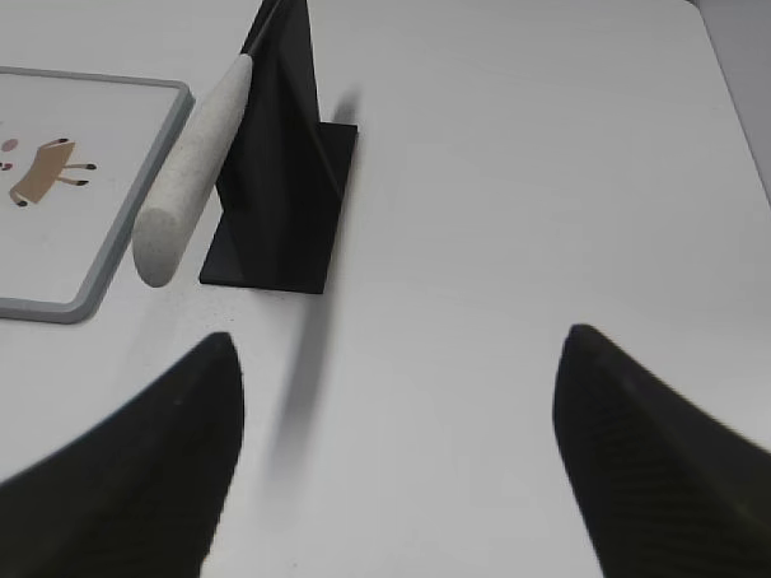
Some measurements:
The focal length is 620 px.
Would the stand at x=281, y=158 remain out ahead of the end effector after it moves 200 millimeters forward? Reply YES or NO.
Answer: YES
Distance of the knife at x=192, y=172 from the gripper fingertips?
Answer: 164 millimeters
State the lateral offset of the stand at x=281, y=158 with respect to the gripper tips.
Answer: Left by 68 millimeters
